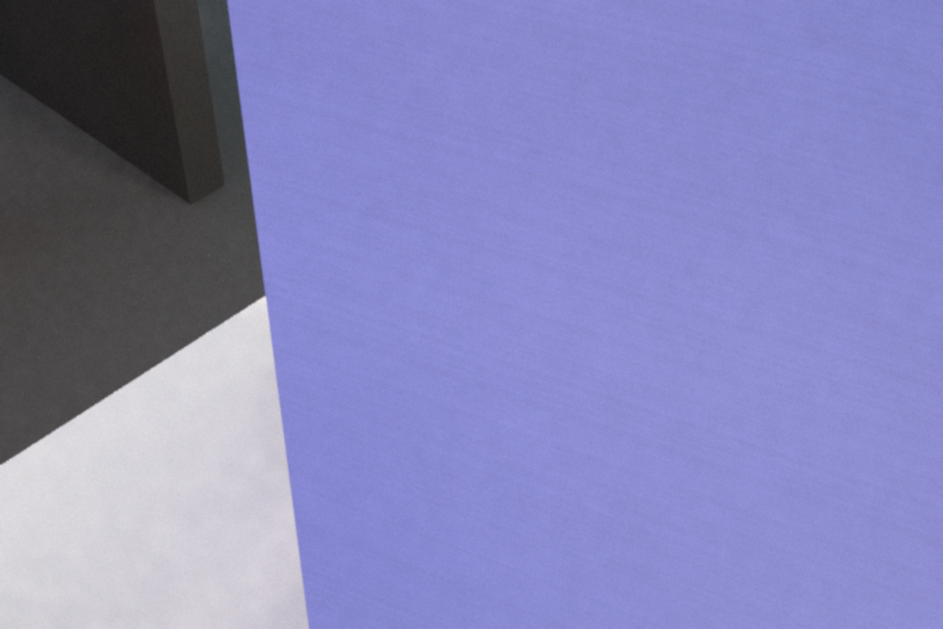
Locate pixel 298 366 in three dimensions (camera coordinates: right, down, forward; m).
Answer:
(-0.047, 0.014, 0.305)

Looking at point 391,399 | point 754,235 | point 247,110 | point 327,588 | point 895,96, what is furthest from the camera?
point 327,588

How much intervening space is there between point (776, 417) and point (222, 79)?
2.049 m

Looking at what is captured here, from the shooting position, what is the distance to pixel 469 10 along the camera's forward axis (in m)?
0.212

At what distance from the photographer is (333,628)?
1.292ft

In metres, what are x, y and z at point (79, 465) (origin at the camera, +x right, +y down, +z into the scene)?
(-0.215, 0.083, 0.623)

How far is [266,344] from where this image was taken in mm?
694

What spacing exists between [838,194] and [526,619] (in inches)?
7.18

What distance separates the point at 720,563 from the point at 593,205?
10.8cm

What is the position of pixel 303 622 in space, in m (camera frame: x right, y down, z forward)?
(-0.083, 0.151, 0.557)

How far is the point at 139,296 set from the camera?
67.82 inches

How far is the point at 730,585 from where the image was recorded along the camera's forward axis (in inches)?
11.36

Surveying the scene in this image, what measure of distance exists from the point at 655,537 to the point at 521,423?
4.6cm

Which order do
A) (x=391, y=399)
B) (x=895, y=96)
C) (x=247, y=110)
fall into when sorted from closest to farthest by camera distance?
(x=895, y=96) < (x=247, y=110) < (x=391, y=399)

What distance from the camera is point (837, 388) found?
0.766ft

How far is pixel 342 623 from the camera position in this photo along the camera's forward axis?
389mm

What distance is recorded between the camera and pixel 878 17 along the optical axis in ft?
0.595

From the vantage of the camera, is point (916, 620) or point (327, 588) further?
point (327, 588)

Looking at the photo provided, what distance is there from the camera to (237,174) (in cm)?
195.0

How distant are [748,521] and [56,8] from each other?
1.826m

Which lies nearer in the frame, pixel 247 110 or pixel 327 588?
pixel 247 110

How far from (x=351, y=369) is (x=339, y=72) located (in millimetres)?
89

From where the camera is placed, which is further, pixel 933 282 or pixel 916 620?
pixel 916 620
